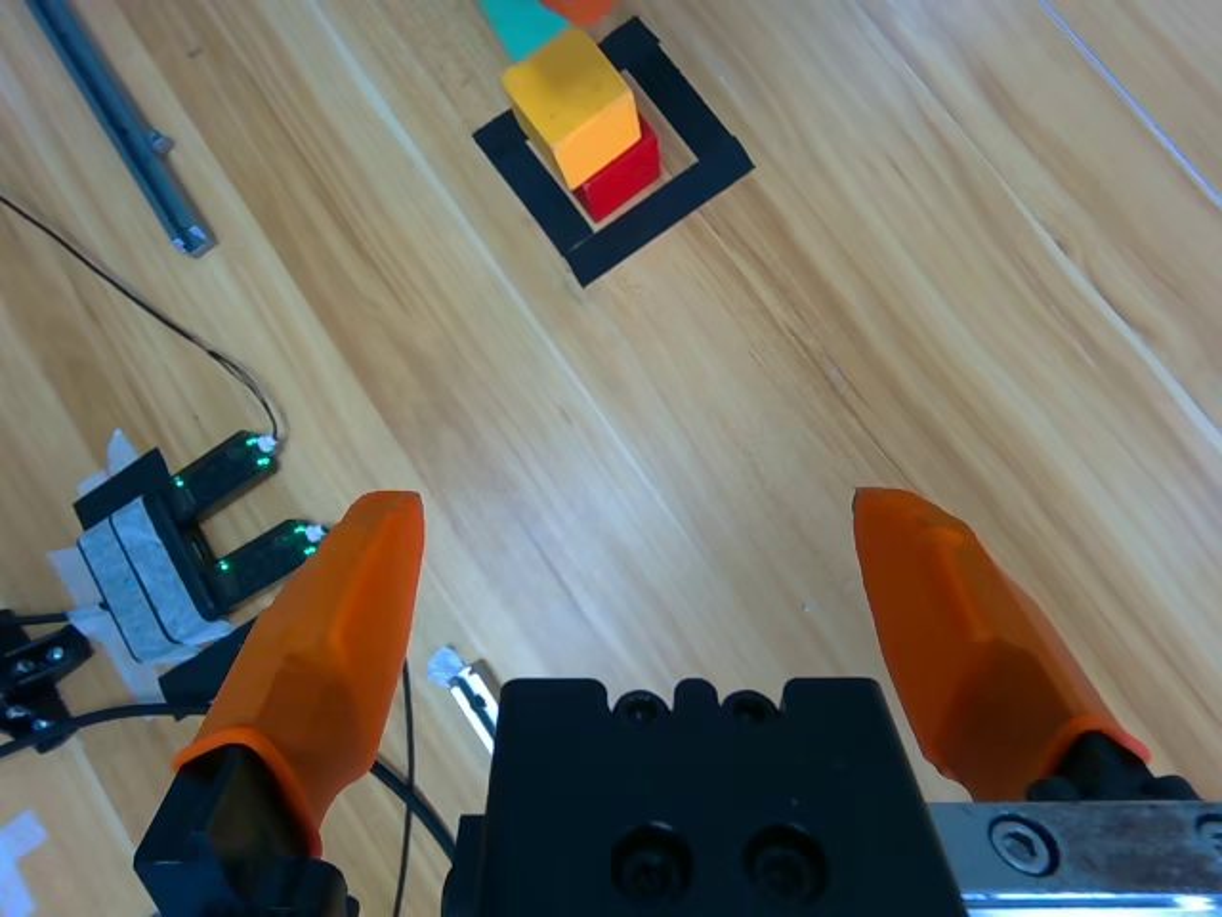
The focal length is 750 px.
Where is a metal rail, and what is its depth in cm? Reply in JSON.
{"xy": [115, 125], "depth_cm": 38.9}
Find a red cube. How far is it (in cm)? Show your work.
Location: (621, 176)
Edges: (590, 217), (657, 138)
Apparent size = sqrt((657 - 590)^2 + (217 - 138)^2) = 104 px
Real size: about 4.8 cm
Depth = focal length * real size / apparent size = 750 * 4.8 / 104 = 34.6 cm
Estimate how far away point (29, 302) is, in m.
0.403
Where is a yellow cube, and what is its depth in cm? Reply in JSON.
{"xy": [569, 98], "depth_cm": 29.9}
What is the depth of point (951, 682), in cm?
10.9
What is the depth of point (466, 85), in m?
0.384
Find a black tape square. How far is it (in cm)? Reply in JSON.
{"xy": [692, 188], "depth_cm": 36.5}
